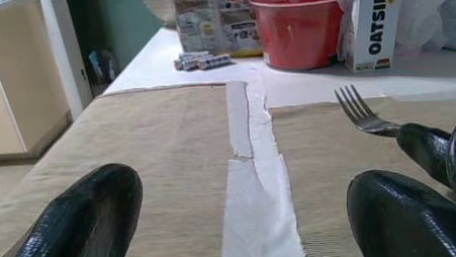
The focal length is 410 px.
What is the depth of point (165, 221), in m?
0.267
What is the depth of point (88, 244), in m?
0.071
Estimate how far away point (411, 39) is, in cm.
47.0
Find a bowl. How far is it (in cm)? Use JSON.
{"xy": [157, 0], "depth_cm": 77.6}
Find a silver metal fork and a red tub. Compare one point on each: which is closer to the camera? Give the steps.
Silver metal fork: at (364, 118), depth: about 36.4 cm
Red tub: at (298, 23), depth: about 47.6 cm
Comparison: 36.4 < 47.6
Closer to the camera: silver metal fork
